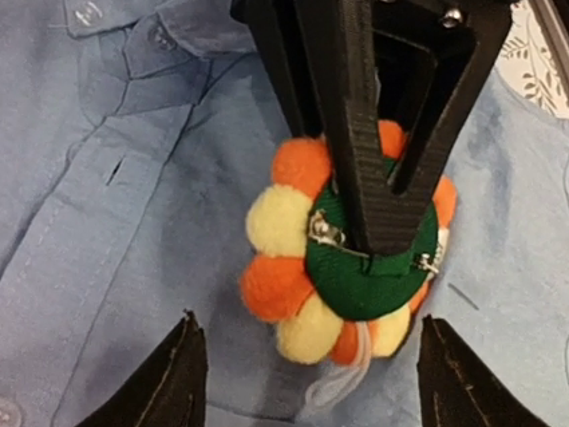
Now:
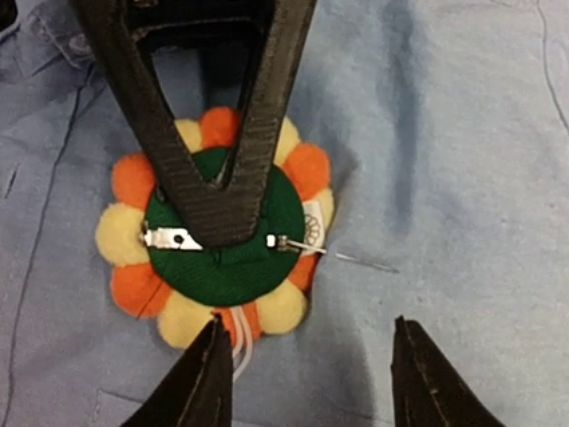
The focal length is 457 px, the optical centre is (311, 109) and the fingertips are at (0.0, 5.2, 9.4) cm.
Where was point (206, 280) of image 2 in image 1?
[349, 287]
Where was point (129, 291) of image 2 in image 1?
[268, 286]
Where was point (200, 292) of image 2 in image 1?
[339, 299]
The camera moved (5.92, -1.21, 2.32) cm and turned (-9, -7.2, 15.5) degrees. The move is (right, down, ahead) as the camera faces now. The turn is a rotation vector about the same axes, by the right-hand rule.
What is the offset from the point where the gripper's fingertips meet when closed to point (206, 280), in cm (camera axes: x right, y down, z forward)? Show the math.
Same point in image 1: (349, 287)
Lens distortion: noticeable, but triangulation still works here
With the camera's turn undone = (349, 287) rotated by (9, 7.2, -15.5) degrees = (440, 189)
Disparity in x = 440 - 206 = 234 px
Pixels from centre = 440 - 311 = 129 px
Depth = (focal length × move right - pixels from centre × move ahead) / disparity = (457 × 5.92 - 129 × 2.32) / 234 = (2705.44 - 299.28) / 234 = 2406.16 / 234 = 10.3 cm
Right of the camera ≈ -2.5 cm
Down from the camera ≈ 4.1 cm
Offset = (right, down, depth) - fingertips = (-2.5, 4.1, 10.3) - (0.0, 5.2, 9.4) = (-2.5, -1.1, 0.9) cm
Would closing now pinch that exact spot? maybe
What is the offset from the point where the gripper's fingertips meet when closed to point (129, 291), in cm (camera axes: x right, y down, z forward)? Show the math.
Same point in image 1: (268, 286)
Lens distortion: too large to triangulate
Depth ≈ 10.3 cm
Right of the camera ≈ -4.6 cm
Down from the camera ≈ 4.6 cm
Offset = (right, down, depth) - fingertips = (-4.6, 4.6, 10.3) - (0.0, 5.2, 9.4) = (-4.6, -0.6, 0.9) cm
Would closing now pinch that exact spot? maybe
